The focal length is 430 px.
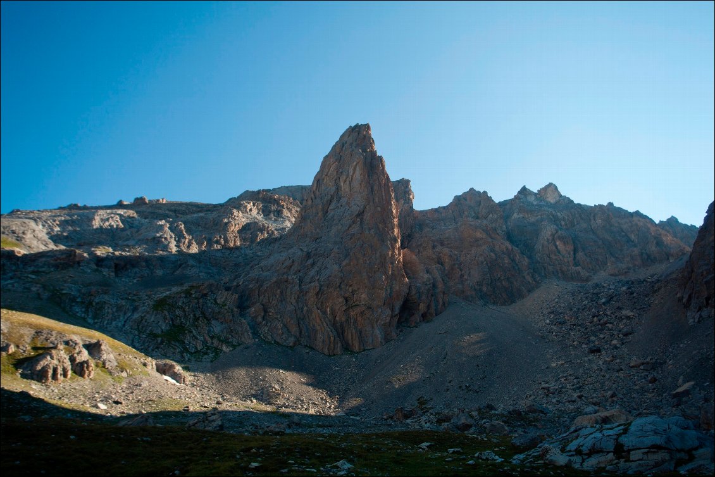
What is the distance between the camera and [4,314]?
7612 cm

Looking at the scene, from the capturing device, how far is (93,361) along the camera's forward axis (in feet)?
243

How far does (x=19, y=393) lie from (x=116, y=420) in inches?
480

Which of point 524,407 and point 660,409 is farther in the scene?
point 524,407

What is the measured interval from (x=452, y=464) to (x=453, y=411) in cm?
4327

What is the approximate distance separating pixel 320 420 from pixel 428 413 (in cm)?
1999

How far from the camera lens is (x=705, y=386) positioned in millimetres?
60219

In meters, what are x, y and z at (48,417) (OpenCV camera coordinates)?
(-36.62, 21.22, 51.19)

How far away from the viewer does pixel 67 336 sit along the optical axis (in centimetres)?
7581

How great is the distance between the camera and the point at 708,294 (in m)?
77.4

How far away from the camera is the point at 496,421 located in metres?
65.8

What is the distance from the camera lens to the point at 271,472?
3247cm

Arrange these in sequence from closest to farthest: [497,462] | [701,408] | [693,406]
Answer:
1. [497,462]
2. [701,408]
3. [693,406]

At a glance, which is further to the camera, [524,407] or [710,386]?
[524,407]

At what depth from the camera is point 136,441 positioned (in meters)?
41.8

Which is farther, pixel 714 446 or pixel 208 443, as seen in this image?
pixel 208 443

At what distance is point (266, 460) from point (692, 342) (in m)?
73.7

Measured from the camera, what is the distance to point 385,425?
243 feet

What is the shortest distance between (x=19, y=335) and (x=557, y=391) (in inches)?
3628

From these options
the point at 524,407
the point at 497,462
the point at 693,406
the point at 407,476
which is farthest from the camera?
the point at 524,407

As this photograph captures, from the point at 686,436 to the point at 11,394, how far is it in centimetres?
7422

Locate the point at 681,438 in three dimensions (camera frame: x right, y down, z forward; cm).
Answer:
(2788, 1717, 3722)

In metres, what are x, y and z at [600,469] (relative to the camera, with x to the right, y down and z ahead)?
(20.47, 19.43, 36.34)
